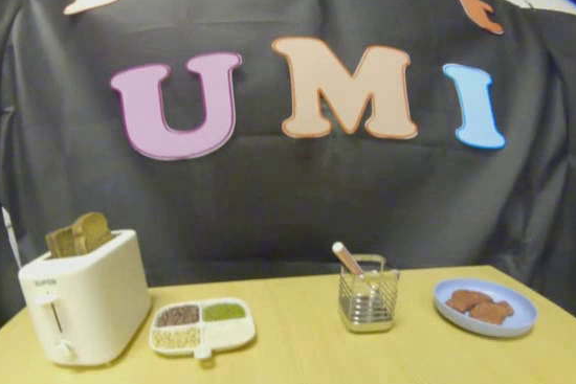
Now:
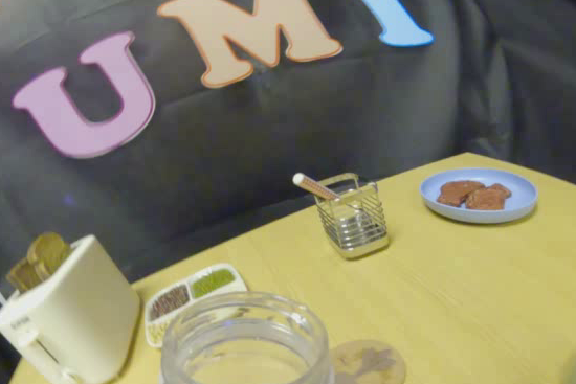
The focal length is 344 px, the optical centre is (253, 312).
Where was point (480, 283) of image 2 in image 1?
[457, 378]
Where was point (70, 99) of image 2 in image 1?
[161, 99]
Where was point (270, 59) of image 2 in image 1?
[349, 125]
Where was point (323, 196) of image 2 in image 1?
[350, 269]
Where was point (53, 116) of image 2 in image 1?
[140, 108]
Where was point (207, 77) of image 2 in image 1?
[288, 124]
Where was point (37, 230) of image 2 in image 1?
[84, 205]
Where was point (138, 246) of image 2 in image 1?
[165, 255]
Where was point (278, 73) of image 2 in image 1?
[350, 141]
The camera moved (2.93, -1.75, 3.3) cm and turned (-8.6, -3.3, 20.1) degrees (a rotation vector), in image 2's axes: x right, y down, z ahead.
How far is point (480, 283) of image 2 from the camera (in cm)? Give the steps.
Same point in image 1: (457, 378)
Lens distortion: too large to triangulate
Estimated depth ≈ 30.7 cm
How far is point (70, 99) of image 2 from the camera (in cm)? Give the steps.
Same point in image 1: (161, 99)
Lens distortion: too large to triangulate
Estimated depth ≈ 45.9 cm
